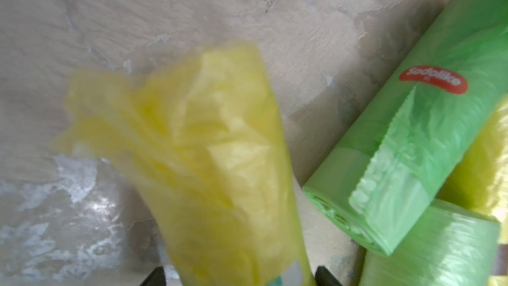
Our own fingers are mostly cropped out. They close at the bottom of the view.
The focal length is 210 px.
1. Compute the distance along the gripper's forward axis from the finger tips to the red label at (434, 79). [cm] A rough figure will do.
3 centimetres
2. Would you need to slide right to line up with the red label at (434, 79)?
yes
